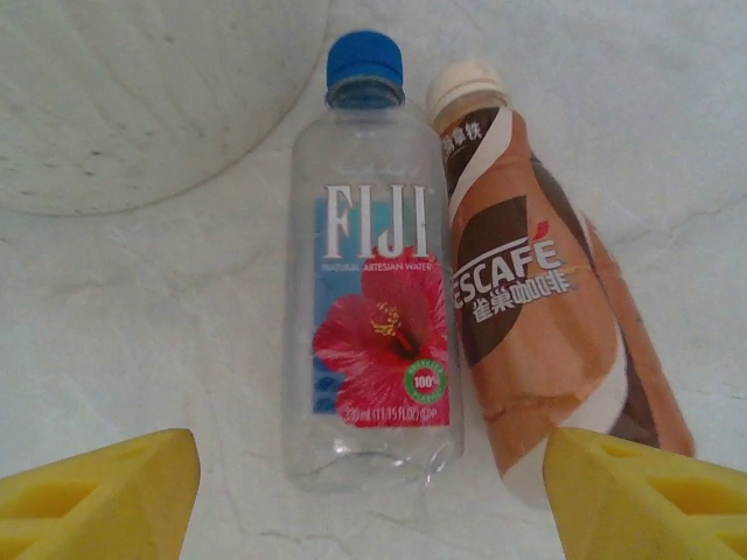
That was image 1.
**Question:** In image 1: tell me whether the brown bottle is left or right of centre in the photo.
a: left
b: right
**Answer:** b

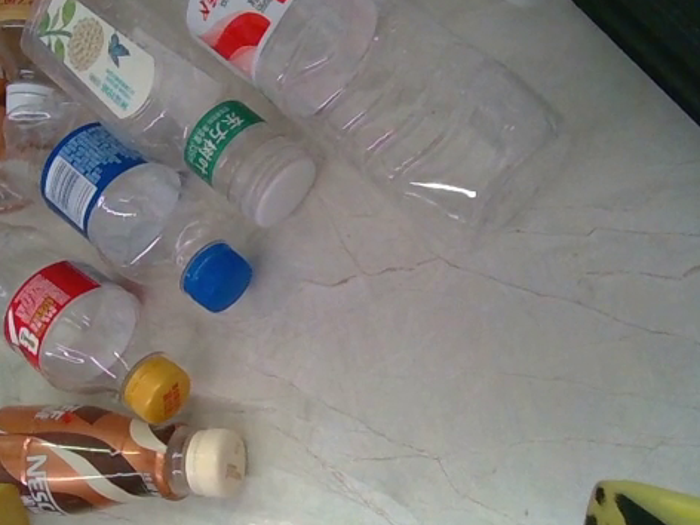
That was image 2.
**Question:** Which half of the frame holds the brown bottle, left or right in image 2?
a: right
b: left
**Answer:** b

